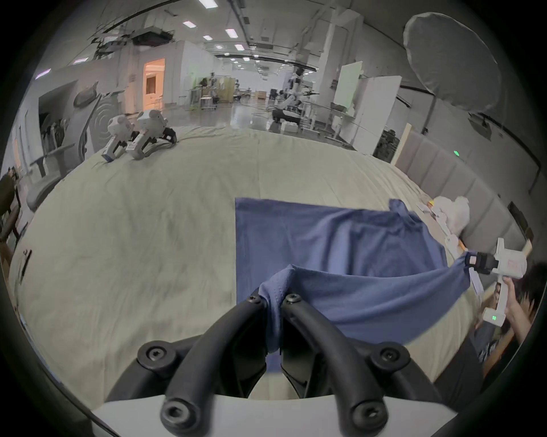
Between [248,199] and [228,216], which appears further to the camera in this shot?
[248,199]

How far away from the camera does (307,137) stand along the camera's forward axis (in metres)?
3.009

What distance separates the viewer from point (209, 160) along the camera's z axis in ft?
1.519

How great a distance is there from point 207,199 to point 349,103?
393.0 cm

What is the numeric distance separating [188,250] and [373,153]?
3.046m

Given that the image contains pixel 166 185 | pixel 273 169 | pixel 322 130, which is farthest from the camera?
pixel 322 130

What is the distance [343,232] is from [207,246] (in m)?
0.265

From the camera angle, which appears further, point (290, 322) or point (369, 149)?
point (369, 149)

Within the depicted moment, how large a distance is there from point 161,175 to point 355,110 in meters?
4.053

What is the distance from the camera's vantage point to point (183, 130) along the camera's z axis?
0.696 meters

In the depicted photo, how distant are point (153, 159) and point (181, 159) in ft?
0.372

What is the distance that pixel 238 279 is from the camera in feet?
0.703

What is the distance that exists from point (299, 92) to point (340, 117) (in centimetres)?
123.8

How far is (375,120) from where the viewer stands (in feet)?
7.126

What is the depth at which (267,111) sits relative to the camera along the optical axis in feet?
14.959

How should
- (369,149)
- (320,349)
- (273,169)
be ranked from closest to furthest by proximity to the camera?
1. (320,349)
2. (273,169)
3. (369,149)

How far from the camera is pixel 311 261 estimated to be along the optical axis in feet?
0.851

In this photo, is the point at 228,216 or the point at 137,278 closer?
the point at 137,278

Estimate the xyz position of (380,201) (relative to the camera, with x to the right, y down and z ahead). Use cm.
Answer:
(37.9, -6.1, 49.3)

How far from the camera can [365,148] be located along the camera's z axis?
2.551 m

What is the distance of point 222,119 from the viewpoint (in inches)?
128.52

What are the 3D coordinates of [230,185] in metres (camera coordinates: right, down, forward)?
(-0.107, -0.083, 0.384)

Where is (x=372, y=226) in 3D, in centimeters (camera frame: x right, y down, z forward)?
(25.6, 2.0, 36.9)
